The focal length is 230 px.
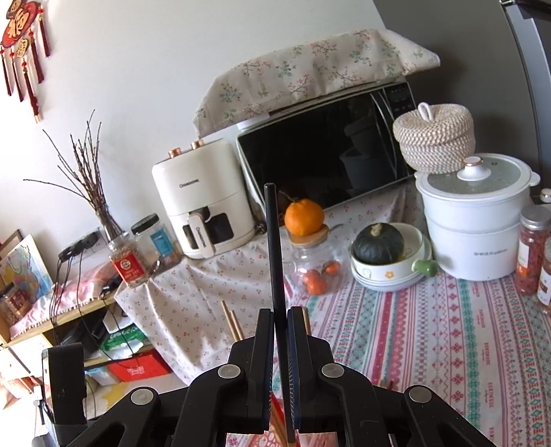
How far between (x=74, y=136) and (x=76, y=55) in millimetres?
343

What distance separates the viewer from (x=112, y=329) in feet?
2.77

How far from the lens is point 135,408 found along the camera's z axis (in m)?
0.06

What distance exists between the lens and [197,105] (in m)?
0.88

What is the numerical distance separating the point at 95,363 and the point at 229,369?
115.9 centimetres

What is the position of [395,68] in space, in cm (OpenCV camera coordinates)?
(28.2, -37.4, 54.9)

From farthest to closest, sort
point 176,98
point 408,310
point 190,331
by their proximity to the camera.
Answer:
point 176,98
point 190,331
point 408,310

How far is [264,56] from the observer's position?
21.61 inches

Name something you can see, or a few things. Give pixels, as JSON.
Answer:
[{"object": "black chopstick", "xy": [274, 250]}]

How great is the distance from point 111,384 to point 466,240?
139.2 cm

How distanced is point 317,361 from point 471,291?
47.9cm

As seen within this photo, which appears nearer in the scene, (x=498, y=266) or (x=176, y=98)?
(x=498, y=266)

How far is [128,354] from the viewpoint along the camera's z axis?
793mm

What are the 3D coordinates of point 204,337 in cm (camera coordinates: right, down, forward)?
(-21.5, 34.1, 77.9)

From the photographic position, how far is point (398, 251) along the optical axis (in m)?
0.50

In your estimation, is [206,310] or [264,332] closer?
[264,332]

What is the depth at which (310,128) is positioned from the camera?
62.0 cm

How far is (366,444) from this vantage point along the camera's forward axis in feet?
0.16
